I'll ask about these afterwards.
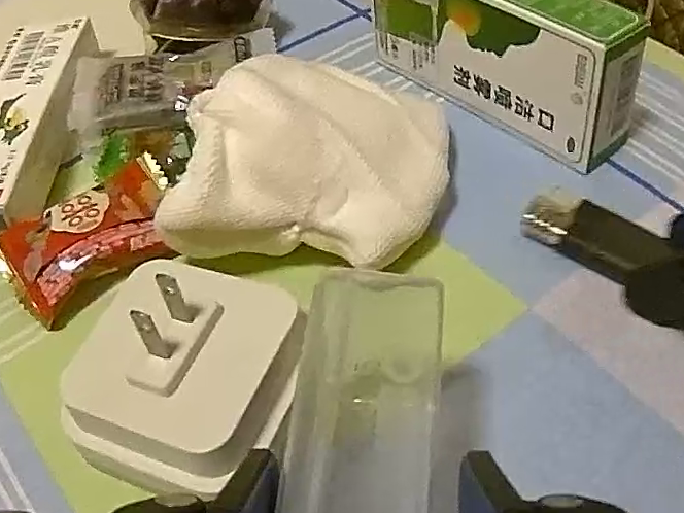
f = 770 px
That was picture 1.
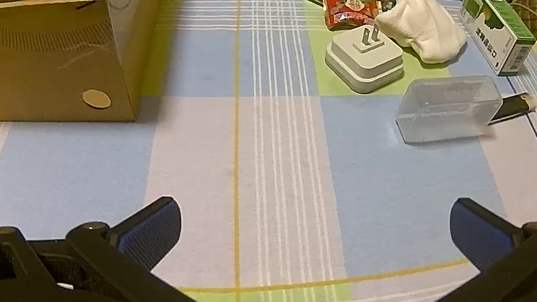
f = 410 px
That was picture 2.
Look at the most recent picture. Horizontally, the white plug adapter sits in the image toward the right.
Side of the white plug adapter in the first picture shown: left.
